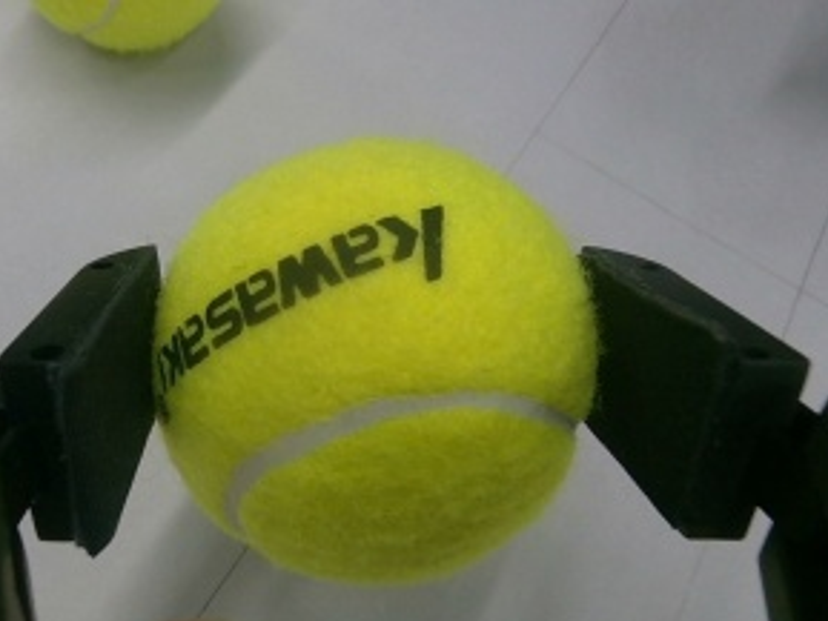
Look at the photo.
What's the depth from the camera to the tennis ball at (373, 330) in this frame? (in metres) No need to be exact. Depth: 0.08m.
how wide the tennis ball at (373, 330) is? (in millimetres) I'd say 66mm.
